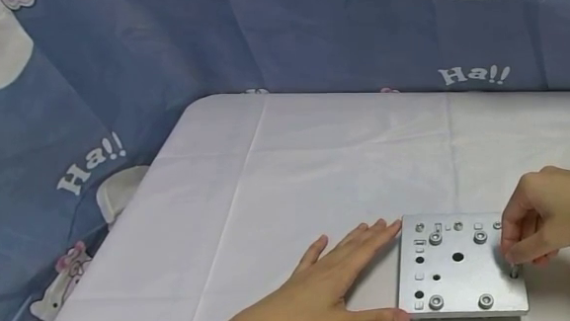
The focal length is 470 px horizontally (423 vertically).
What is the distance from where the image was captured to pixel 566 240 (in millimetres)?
321

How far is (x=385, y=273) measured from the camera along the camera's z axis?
18.85 inches

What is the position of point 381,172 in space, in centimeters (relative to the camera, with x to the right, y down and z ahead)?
(11.8, 1.8, 58.9)

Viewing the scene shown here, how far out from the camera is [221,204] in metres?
0.613

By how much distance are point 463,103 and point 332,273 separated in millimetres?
359

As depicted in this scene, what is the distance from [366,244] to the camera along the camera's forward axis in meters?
0.475

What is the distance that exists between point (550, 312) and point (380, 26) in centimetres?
42.2

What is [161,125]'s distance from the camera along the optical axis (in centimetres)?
76.4

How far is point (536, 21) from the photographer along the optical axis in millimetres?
500

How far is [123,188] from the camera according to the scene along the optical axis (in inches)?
28.72

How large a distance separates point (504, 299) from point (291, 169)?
0.329 metres

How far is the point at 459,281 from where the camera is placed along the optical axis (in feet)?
1.360

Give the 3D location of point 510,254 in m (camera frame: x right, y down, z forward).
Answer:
(0.195, 0.094, 0.384)

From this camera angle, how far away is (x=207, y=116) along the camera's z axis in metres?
0.745

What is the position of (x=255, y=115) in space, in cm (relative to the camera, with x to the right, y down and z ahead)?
(-3.8, -7.0, 72.1)
